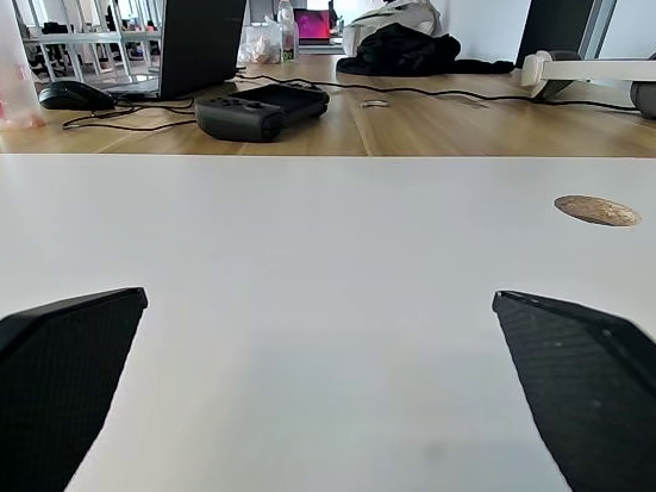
Quick sanity check: the wooden desk near <423, 119> more than 100 cm out from the camera? Answer in JSON. -> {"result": false}
distance from camera to pixel <405, 148> in centimeters? Answer in JSON. -> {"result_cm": 41.6}
Estimate how far from the lens pixel <204, 387> is. (Unit: centimeters) Answer in JSON. -> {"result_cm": 13.0}
camera-to-pixel <511, 116> minus camera-to-pixel <216, 479> in centimeters? Answer in JSON. -> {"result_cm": 45.5}
Where along the depth axis is pixel <451, 447>, counting from the camera in centimeters? Answer in JSON. -> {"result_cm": 10.8}
What is the depth value of pixel <116, 468> in centimeters? Answer in JSON. -> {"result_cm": 10.3}
How much distance separates the camera from pixel <35, 139> in centimeters? Answer in JSON. -> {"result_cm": 44.2}
